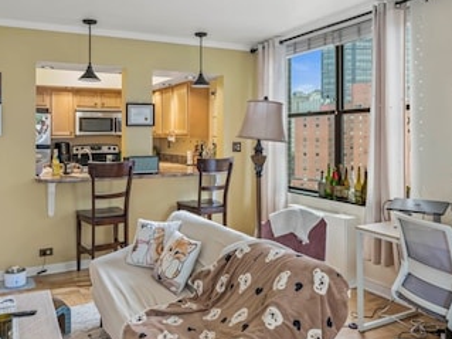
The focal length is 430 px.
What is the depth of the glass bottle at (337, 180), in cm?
428.5
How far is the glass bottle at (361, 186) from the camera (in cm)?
401.6
